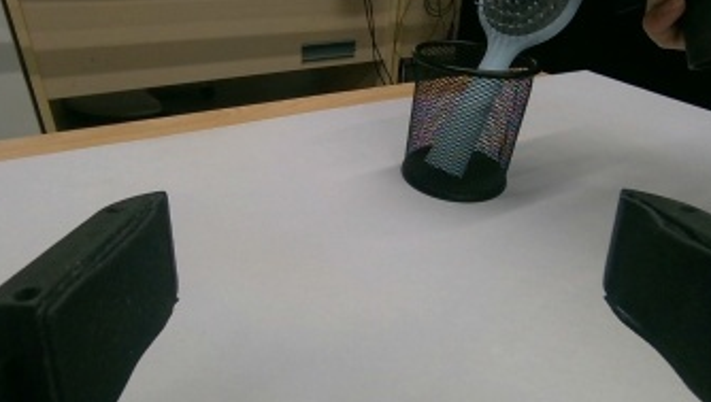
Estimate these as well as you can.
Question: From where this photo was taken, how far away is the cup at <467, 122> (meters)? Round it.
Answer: Around 0.31 m

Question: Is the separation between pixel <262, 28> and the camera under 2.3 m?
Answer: Yes

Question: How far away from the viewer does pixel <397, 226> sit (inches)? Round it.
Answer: Around 12 in

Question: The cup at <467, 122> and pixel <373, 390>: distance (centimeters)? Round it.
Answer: Around 19 cm

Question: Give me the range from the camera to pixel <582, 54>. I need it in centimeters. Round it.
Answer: Around 118 cm

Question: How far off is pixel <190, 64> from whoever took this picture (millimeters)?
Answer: Around 1378 mm

